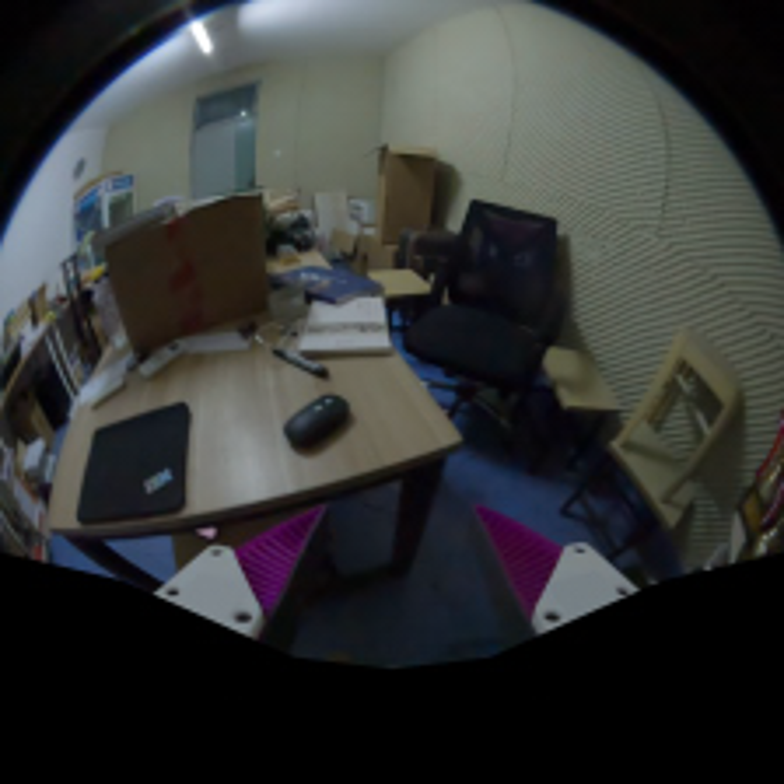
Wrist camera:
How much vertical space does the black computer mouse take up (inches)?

1.3 in.

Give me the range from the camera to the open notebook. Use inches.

24.5 in.

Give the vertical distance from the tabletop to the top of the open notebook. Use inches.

0.7 in.

